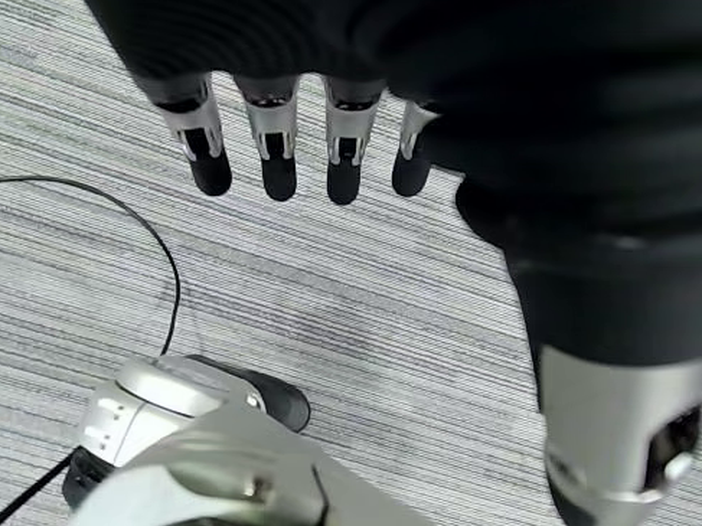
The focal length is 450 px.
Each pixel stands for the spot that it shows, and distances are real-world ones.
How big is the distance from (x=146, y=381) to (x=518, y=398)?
56.7 cm

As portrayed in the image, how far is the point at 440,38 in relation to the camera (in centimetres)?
4.9

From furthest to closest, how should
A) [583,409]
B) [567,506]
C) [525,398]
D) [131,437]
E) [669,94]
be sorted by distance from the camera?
[525,398] > [131,437] > [567,506] > [583,409] > [669,94]

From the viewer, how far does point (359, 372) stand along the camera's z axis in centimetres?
64.4

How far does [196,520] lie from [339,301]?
1.677ft

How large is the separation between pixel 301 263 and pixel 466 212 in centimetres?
58.9

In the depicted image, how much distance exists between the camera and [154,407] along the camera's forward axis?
0.276 metres

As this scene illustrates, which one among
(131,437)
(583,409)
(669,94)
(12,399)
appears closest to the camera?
(669,94)

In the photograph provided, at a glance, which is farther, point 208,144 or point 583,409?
point 208,144

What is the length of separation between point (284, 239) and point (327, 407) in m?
0.247

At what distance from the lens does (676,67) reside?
0.040 metres

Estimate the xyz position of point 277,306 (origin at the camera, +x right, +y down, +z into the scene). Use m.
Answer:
(-0.105, 0.062, 0.634)

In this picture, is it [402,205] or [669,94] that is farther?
[402,205]

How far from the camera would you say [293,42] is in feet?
0.238

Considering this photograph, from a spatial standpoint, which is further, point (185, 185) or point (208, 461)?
point (185, 185)

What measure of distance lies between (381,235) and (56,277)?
0.446 m

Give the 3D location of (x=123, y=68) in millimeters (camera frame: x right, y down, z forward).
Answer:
(-316, -270, 629)

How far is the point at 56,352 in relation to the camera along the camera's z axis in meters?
0.579

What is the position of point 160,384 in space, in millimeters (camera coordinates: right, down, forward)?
(-123, 79, 286)

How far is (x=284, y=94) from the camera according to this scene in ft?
0.481

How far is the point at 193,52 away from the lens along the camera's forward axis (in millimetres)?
82

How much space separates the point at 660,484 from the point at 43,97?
75.5cm

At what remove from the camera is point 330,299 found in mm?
649
